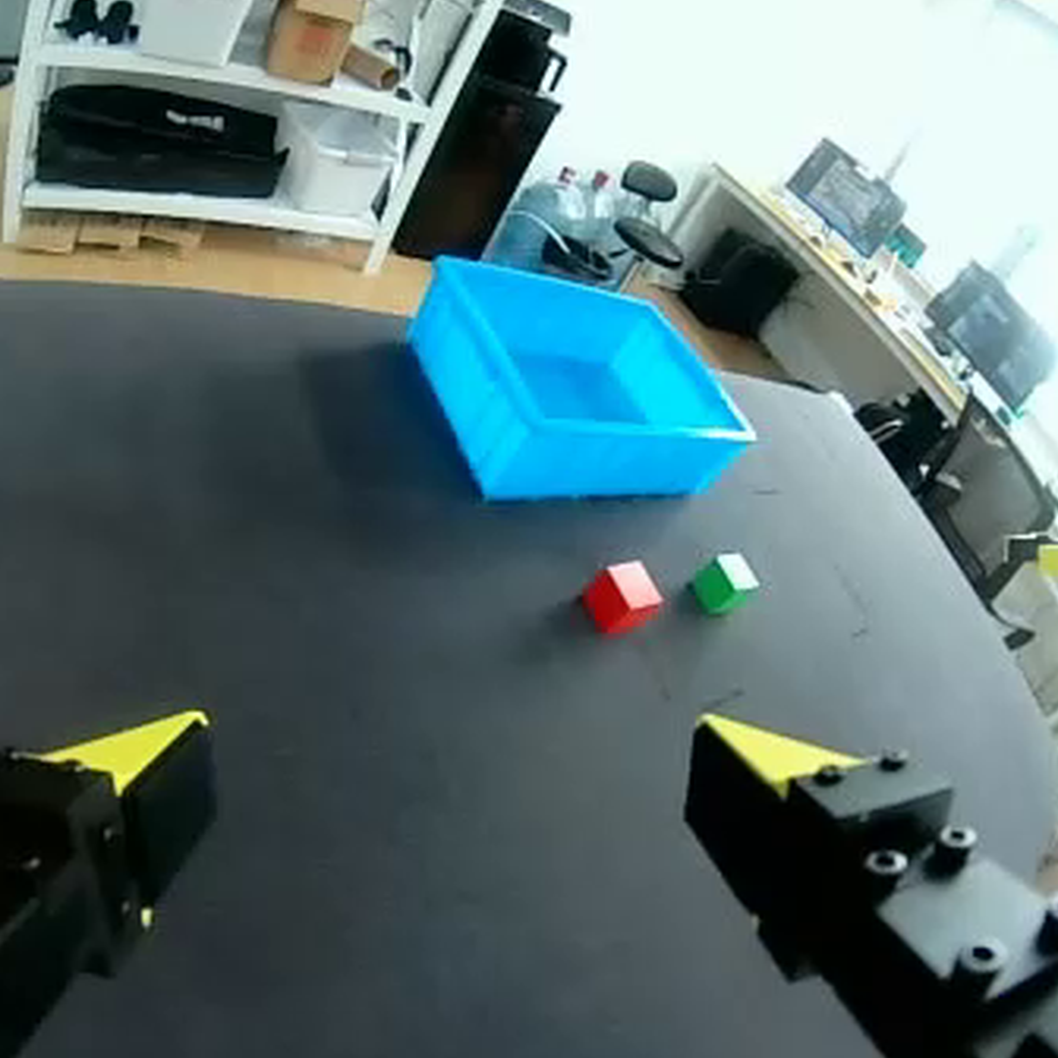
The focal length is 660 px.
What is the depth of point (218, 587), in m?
0.293
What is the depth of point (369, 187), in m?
1.795
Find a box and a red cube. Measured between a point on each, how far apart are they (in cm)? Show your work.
Box: at (590, 464), depth ≈ 41.4 cm
Red cube: at (615, 599), depth ≈ 36.3 cm
Difference in the image plane ≈ 7.8 cm
Depth difference = 41.4 − 36.3 = 5.1 cm
Straight-line distance = √(difference in the image plane² + depth difference²) = √(7.8² + 5.1²) = 9.3 cm
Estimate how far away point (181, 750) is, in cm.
9.3
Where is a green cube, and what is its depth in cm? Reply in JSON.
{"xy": [725, 580], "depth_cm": 41.3}
